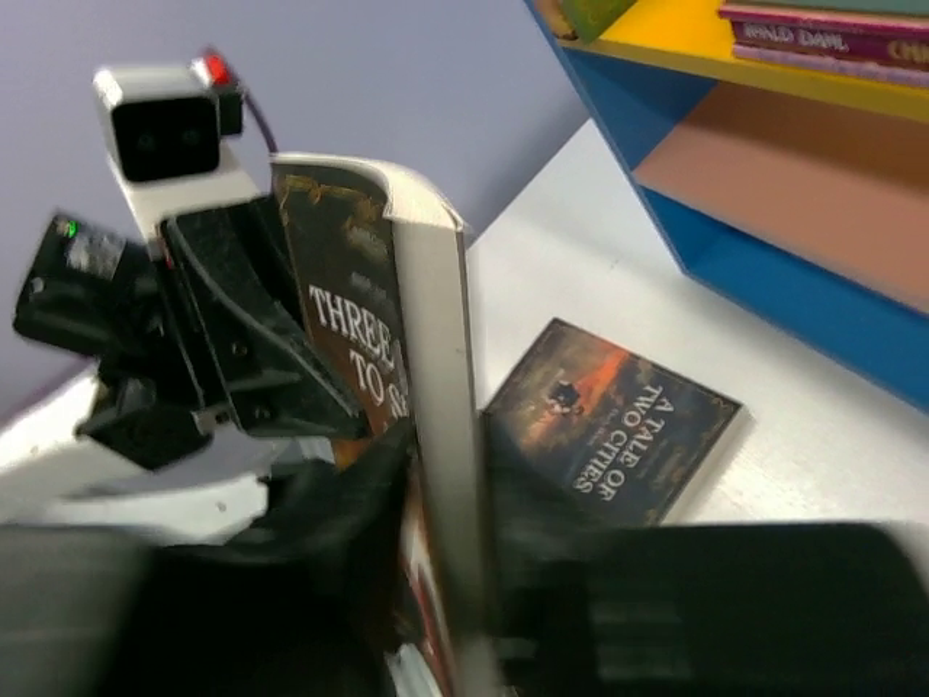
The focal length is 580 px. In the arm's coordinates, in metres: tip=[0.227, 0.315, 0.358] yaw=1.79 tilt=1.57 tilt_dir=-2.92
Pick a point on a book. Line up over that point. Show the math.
Book: pixel (617, 429)
Going straight down, the gripper lands at: (748, 662)
Offset right in the image ≈ -0.044 m
Offset up in the image ≈ 0.175 m
Image right, in the arm's axes = (cos(yaw), sin(yaw)) = (cos(1.79), sin(1.79)) = (-0.217, 0.976)
Image up, in the arm's axes = (-sin(yaw), cos(yaw)) = (-0.976, -0.217)
Move = offset right × image right + offset up × image up = -0.044 × (-0.217, 0.976) + 0.175 × (-0.976, -0.217) = (-0.161, -0.081) m
Target = tip + move = (0.227, 0.315) + (-0.161, -0.081) = (0.066, 0.234) m
Length of the move = √((-0.161)² + (-0.081)²) = 0.180 m
Lined up already (within 0.02 m)? 0.180 ≥ 0.02, so no
